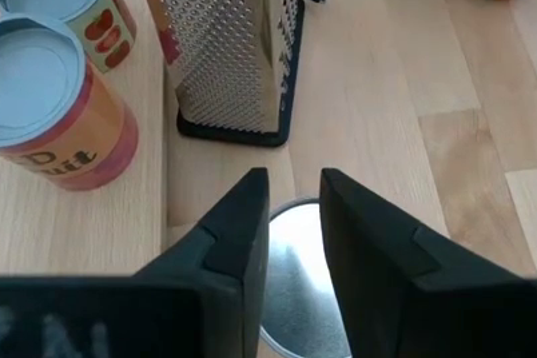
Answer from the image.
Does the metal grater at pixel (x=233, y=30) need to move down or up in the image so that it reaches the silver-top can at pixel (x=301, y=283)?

down

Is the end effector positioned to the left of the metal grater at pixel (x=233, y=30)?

no

